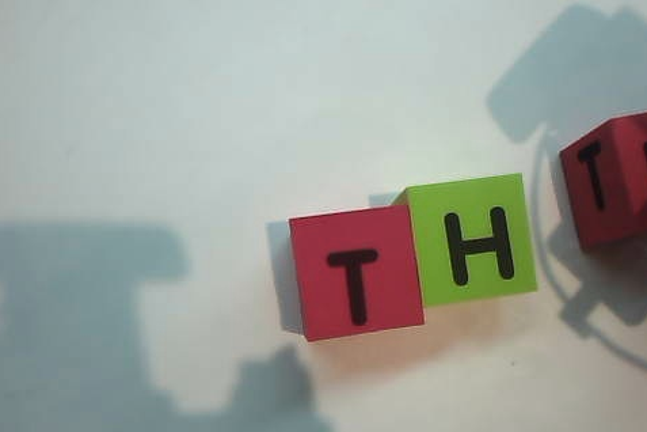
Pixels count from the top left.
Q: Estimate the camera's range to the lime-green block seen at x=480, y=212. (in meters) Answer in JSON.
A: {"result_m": 0.259}
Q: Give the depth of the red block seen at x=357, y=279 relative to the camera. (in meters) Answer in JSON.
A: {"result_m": 0.247}
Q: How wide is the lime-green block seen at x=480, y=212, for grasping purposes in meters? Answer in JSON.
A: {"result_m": 0.049}
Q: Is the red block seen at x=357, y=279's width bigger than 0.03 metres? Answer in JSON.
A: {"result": true}
